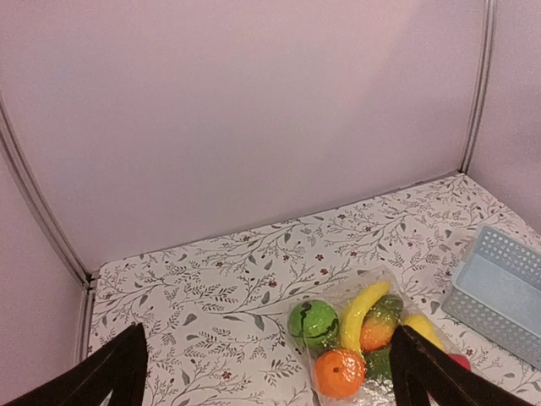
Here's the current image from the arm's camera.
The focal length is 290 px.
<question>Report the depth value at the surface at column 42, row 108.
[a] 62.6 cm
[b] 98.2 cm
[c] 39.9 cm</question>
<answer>c</answer>
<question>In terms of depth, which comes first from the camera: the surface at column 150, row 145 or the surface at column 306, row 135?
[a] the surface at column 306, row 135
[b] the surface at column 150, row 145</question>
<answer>b</answer>
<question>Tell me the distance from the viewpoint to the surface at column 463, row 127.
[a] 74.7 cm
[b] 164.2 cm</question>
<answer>a</answer>
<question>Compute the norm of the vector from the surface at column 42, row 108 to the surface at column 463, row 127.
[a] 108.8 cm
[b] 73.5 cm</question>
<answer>a</answer>
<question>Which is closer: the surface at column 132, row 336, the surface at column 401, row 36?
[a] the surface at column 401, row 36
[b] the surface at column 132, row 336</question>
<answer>b</answer>
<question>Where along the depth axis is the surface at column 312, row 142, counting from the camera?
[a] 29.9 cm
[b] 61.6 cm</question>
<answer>b</answer>
